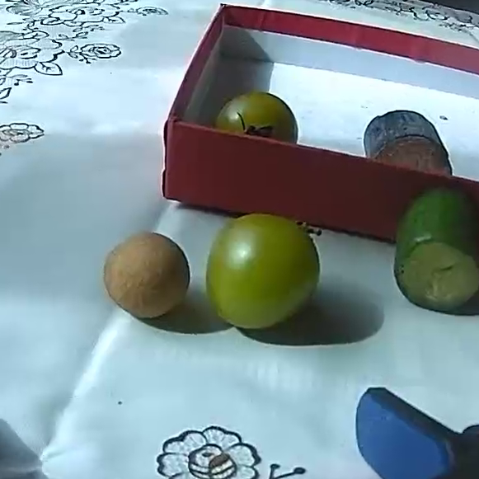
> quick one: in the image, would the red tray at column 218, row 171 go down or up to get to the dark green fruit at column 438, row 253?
down
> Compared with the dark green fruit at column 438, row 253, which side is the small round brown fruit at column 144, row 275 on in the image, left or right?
left
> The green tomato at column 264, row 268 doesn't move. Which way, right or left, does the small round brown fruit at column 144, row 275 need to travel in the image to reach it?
right
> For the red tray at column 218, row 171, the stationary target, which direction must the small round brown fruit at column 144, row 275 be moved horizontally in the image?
right
